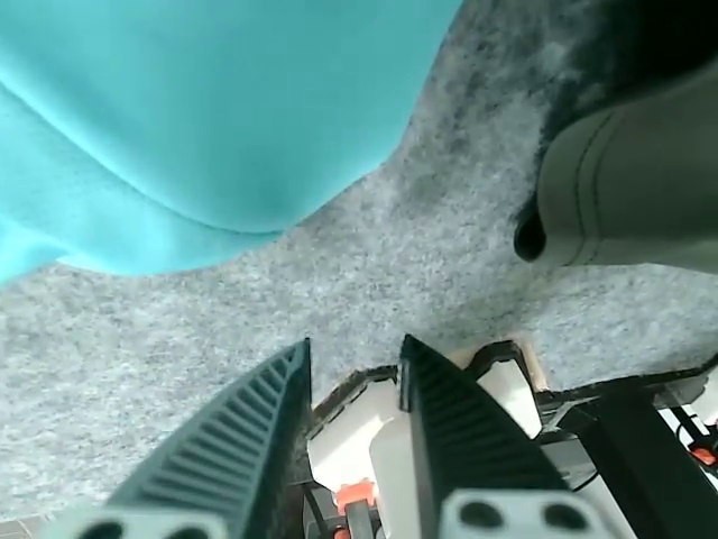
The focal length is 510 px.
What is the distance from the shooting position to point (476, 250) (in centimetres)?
16.0

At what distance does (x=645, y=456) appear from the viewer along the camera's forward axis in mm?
248

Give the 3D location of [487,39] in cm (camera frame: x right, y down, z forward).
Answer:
(2.9, -5.1, 11.2)

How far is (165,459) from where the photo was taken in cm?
8.9

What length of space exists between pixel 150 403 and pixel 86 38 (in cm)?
13.1

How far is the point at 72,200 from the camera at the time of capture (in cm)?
8.8

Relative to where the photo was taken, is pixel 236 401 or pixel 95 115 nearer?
pixel 95 115

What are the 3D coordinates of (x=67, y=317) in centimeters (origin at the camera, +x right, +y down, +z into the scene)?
(-8.0, 1.3, 14.1)

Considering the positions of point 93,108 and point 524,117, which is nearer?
point 93,108

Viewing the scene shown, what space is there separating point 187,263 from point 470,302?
0.104m

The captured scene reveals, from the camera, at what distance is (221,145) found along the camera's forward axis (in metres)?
0.094

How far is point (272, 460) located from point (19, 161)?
0.217 feet

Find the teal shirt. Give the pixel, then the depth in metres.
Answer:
[202,112], 0.091 metres

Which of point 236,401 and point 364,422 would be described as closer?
point 236,401

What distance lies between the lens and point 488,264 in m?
0.167

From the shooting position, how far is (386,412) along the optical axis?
198 millimetres

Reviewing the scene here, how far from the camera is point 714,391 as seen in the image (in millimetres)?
299

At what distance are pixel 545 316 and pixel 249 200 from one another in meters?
0.140

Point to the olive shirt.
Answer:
[640,180]
